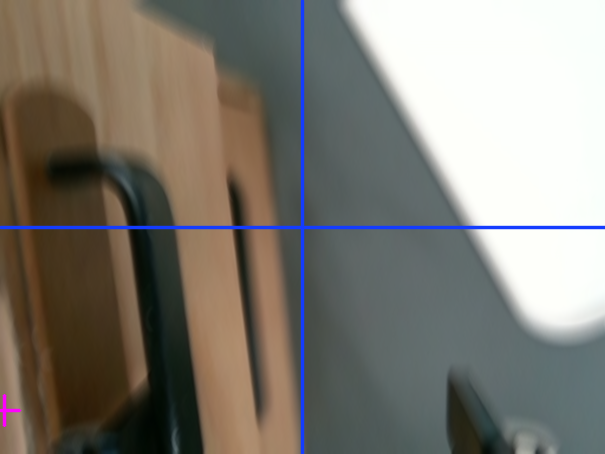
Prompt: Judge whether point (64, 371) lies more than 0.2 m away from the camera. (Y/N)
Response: N.

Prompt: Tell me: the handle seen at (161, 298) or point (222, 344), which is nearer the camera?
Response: The nearer one is the handle seen at (161, 298).

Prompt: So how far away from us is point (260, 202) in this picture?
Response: Roughly 0.40 m from the viewpoint.

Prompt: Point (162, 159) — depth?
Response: The depth is 0.19 m.

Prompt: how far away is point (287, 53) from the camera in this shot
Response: 0.40 m, roughly.

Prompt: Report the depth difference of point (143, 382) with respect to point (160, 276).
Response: Something like 0.04 m.

